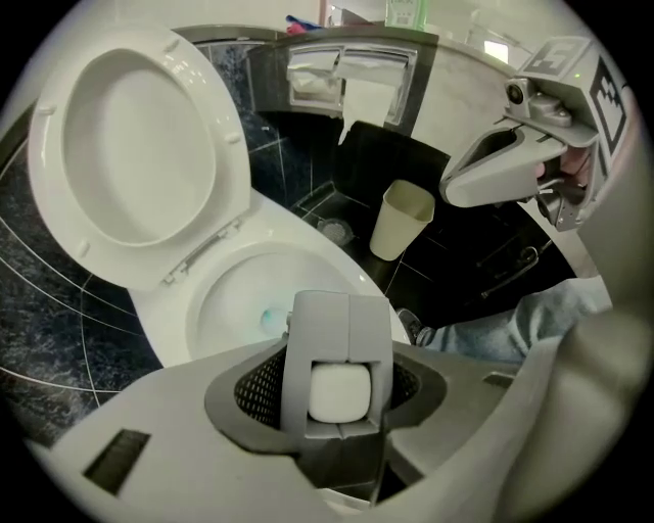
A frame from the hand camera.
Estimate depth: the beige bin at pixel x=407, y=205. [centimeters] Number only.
70.0
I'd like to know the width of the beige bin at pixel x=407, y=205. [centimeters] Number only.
16.9
